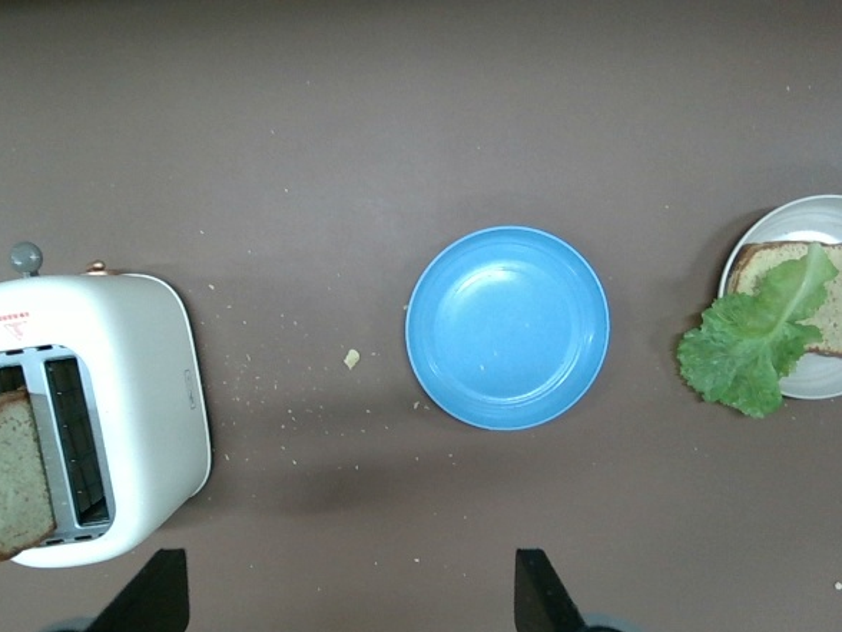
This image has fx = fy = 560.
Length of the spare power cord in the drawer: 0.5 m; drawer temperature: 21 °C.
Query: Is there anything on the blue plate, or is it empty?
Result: It's empty
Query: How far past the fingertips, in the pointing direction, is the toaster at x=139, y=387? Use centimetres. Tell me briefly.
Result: Approximately 26.1 centimetres.
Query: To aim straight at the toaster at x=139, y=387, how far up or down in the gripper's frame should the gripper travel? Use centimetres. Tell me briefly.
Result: About 1.1 centimetres up.
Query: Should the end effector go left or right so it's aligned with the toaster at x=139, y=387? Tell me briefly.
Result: I'd say left.
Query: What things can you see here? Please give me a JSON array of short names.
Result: ["toaster", "bread slice", "blue plate", "white plate", "bread slice", "lettuce leaf", "crumbs", "gripper fingers"]
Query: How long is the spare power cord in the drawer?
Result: The spare power cord is 0.5 m long.
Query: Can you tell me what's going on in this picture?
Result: A robot's gripper looks down on a brownish-grey surface scattered with crumbs, with a white toaster and a slice of bread on the left, a blue plate in the middle, and a lettuce leaf on bread on a pale plate at the right.
